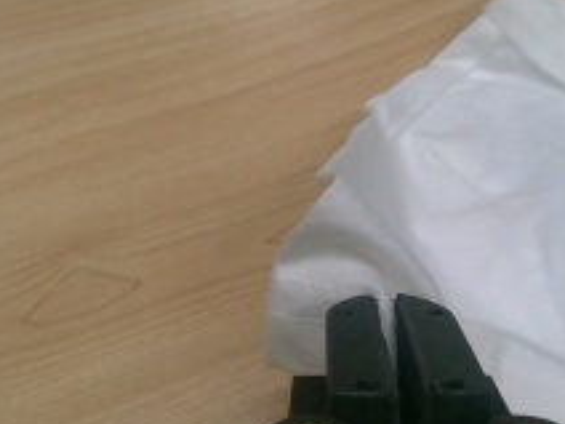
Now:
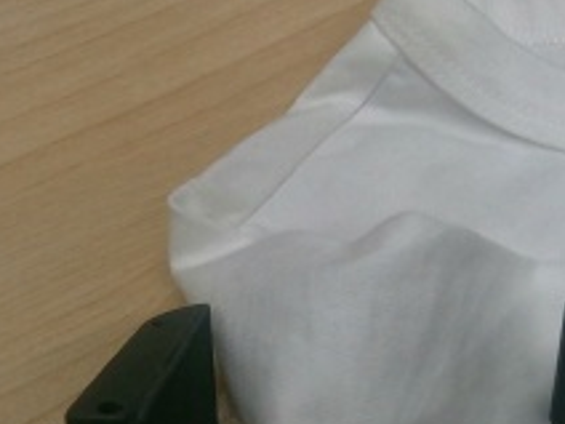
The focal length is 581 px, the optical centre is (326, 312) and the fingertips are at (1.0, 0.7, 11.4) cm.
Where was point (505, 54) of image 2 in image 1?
out of view
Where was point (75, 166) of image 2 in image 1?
[288, 93]
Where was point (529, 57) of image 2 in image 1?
out of view
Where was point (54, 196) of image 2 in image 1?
[277, 109]
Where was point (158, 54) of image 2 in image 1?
[334, 30]
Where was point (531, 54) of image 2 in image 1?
out of view
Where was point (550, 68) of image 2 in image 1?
out of view
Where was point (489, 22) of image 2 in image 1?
[562, 18]
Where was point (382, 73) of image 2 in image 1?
[489, 47]
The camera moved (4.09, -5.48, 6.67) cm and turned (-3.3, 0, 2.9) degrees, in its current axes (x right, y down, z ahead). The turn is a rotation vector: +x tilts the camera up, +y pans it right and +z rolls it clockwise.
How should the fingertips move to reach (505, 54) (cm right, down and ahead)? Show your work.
Match in image 1: out of view, so can't triangulate
Depth by eye ≈ 13.4 cm
Right of the camera = (x - centre x) × depth / focal length = (505 - 326) × 13.4 / 581 = 4.1 cm
Down from the camera = (y - centre y) × depth / focal length = (54 - 312) × 13.4 / 581 = -6.0 cm
Offset = (right, down, depth) - fingertips = (4.1, -6.0, 13.4) - (1.0, 0.7, 11.4) = (3.1, -6.7, 2.0) cm
Would closing now pinch that exact spot? no
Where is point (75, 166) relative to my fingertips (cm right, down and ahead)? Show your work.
Match in image 1: (288, 93)
Lens distortion: small
With the camera's turn undone = (288, 93) rotated by (3.3, 0, -2.9) degrees = (275, 56)
Disparity in x = 275 - 75 = 200 px
Pixels from centre = 275 - 326 = -51 px
Depth = (focal length × move right - pixels from centre × move ahead) / disparity = (581 × 4.09 - (-51) × 6.67) / 200 = (2376.29 - (-340.17)) / 200 = 2716.46 / 200 = 13.6 cm
Right of the camera = (x - centre x) × depth / focal length = (75 - 326) × 13.6 / 581 = -5.9 cm
Down from the camera = (y - centre y) × depth / focal length = (166 - 312) × 13.6 / 581 = -3.4 cm
Offset = (right, down, depth) - fingertips = (-5.9, -3.4, 13.6) - (1.0, 0.7, 11.4) = (-6.9, -4.1, 2.2) cm
Would closing now pinch that exact spot? no
